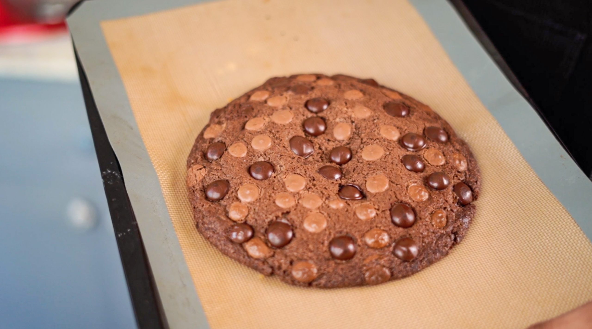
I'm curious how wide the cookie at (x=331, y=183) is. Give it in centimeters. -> 18.0 cm
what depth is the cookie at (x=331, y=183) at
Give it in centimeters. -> 44.8 cm
